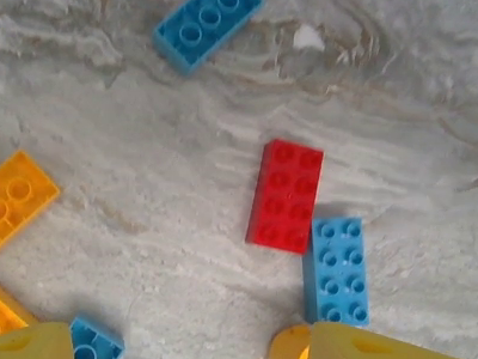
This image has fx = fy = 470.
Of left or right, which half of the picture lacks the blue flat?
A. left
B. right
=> B.
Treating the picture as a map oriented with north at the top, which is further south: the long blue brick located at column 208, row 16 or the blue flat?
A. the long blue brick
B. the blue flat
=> B.
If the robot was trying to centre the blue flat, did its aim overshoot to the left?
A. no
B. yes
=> A.
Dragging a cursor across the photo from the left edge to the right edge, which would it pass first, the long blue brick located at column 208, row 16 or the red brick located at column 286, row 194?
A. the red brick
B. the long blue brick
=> B.
